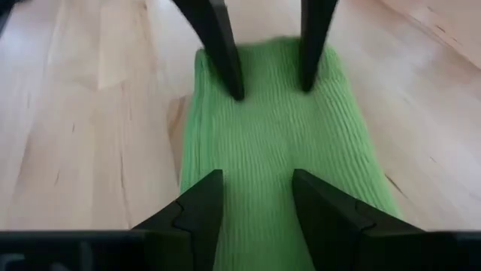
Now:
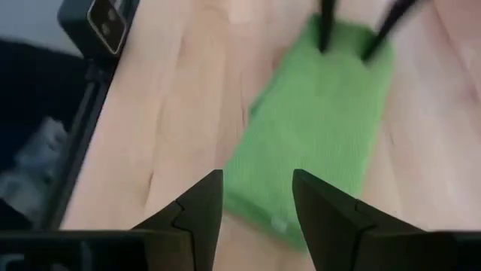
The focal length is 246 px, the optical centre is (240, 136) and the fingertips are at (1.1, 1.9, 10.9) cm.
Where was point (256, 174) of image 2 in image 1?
out of view
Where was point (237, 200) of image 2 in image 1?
out of view
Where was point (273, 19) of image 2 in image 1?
[157, 65]
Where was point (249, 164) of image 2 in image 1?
out of view
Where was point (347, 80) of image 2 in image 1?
[292, 120]
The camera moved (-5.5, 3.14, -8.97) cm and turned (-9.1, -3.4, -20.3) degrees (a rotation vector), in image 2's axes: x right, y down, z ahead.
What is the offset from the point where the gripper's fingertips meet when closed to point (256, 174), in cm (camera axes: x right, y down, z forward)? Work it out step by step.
Match in image 1: out of view, so can't triangulate
Depth by eye ≈ 16.2 cm
Right of the camera = (x - centre x) · depth / focal length = (256 - 240) · 16.2 / 246 = 1.1 cm
Down from the camera = (y - centre y) · depth / focal length = (174 - 136) · 16.2 / 246 = 2.5 cm
Offset = (right, down, depth) - fingertips = (1.1, 2.5, 16.2) - (1.1, 1.9, 10.9) = (0.0, 0.6, 5.3) cm
Would the fingertips close on that exact spot? no
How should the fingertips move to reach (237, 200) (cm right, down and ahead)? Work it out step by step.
Match in image 1: out of view, so can't triangulate
Depth by eye ≈ 16.1 cm
Right of the camera = (x - centre x) · depth / focal length = (237 - 240) · 16.1 / 246 = -0.2 cm
Down from the camera = (y - centre y) · depth / focal length = (200 - 136) · 16.1 / 246 = 4.2 cm
Offset = (right, down, depth) - fingertips = (-0.2, 4.2, 16.1) - (1.1, 1.9, 10.9) = (-1.3, 2.3, 5.2) cm
Would the fingertips close on that exact spot? no
